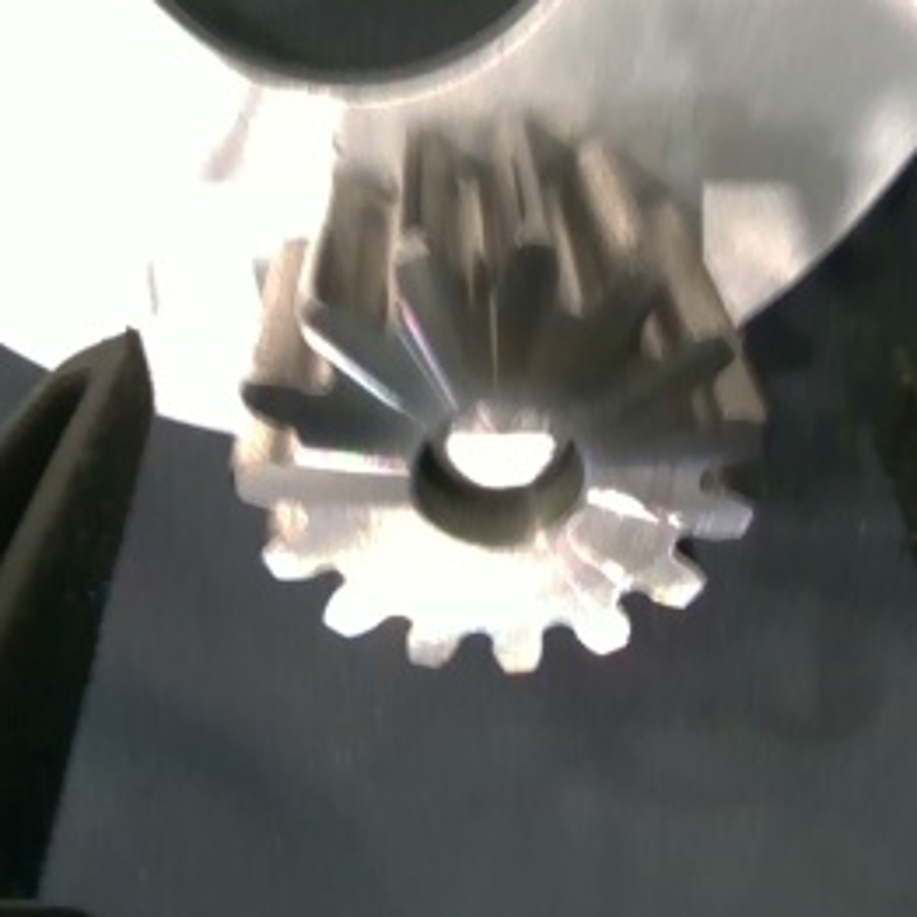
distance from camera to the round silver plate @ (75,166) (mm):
127
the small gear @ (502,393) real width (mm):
47
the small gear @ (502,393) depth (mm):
104
